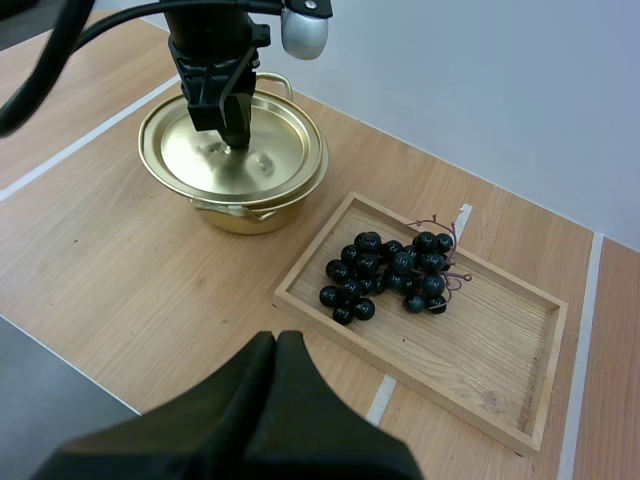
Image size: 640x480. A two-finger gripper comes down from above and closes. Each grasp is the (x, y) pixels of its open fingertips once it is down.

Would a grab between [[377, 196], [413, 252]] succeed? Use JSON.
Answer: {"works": false, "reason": "blocked"}

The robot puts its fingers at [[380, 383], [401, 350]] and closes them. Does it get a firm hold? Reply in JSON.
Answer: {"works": true}

